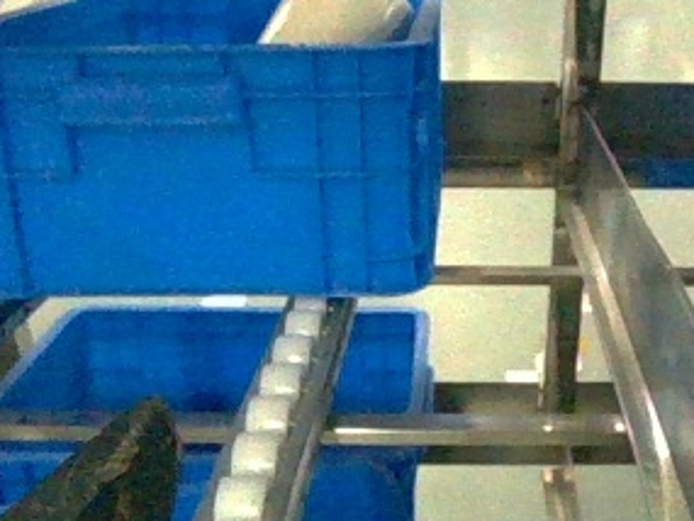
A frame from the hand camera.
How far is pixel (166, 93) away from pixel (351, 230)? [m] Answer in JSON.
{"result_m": 0.136}
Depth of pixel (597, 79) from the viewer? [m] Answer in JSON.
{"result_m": 0.948}
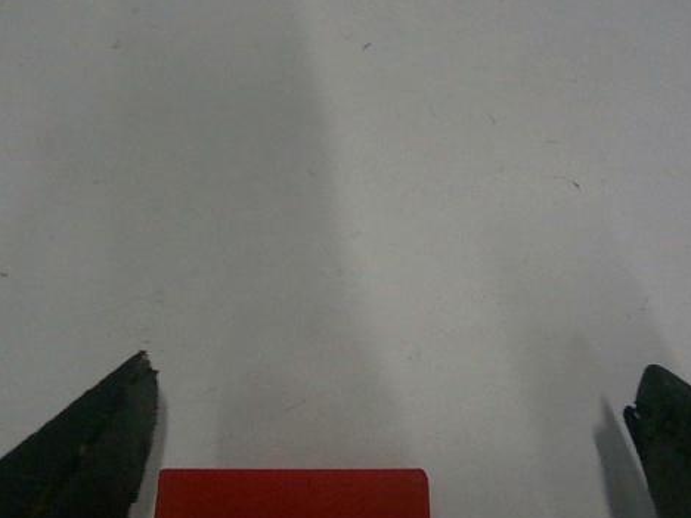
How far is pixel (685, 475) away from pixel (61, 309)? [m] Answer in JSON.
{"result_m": 0.113}
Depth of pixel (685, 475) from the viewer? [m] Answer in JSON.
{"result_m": 0.082}
